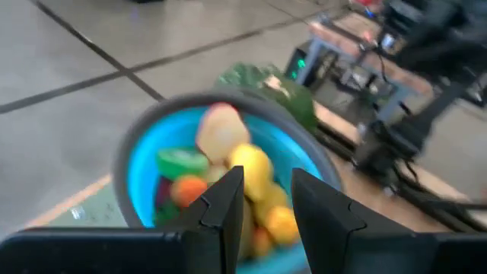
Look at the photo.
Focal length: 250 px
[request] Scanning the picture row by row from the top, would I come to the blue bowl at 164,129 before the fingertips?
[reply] yes
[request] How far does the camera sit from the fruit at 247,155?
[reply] 232 mm
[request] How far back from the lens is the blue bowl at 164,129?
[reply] 232 mm
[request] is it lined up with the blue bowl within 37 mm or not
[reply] no
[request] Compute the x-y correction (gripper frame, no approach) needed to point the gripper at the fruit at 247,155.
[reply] 8 mm left, 38 mm down
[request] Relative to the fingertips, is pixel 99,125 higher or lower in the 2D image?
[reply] higher
